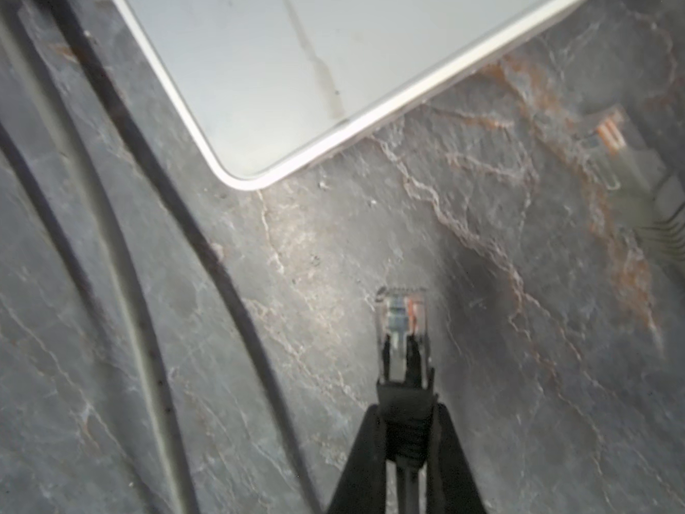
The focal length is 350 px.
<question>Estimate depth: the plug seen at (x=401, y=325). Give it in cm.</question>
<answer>About 8.8 centimetres</answer>
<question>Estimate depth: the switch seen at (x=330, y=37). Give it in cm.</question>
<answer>About 7.2 centimetres</answer>
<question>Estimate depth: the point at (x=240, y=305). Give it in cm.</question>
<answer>About 12.9 centimetres</answer>
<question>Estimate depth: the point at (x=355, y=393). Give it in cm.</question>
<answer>About 12.8 centimetres</answer>
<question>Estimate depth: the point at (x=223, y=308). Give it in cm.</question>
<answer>About 13.1 centimetres</answer>
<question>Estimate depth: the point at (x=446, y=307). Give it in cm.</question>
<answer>About 10.8 centimetres</answer>
